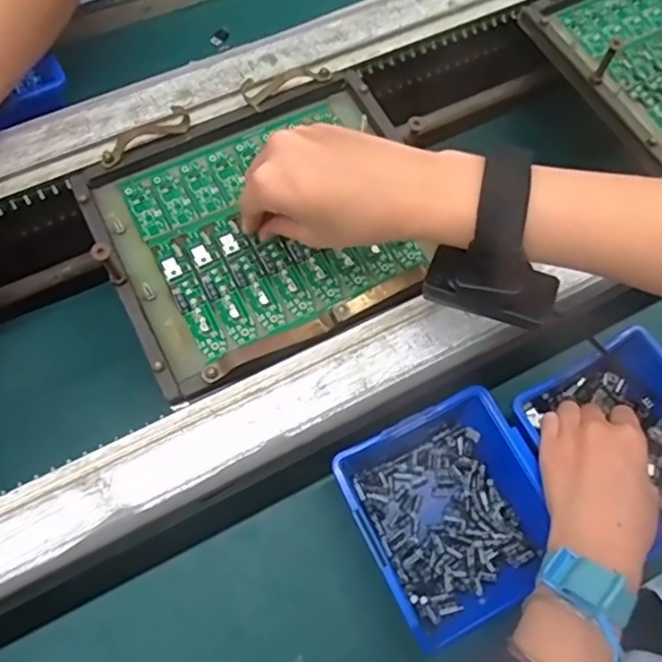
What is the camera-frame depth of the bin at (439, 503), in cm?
41.4
